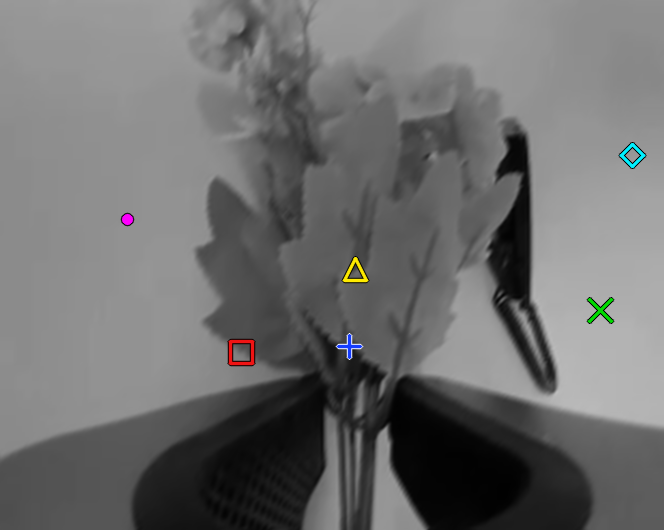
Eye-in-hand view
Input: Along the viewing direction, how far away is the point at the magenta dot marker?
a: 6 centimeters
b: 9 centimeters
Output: b
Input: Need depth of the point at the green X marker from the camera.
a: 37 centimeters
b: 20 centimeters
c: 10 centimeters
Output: a
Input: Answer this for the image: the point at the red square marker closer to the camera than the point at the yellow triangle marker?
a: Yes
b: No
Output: b
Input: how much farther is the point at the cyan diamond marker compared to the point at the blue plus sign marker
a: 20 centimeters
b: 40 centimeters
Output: a
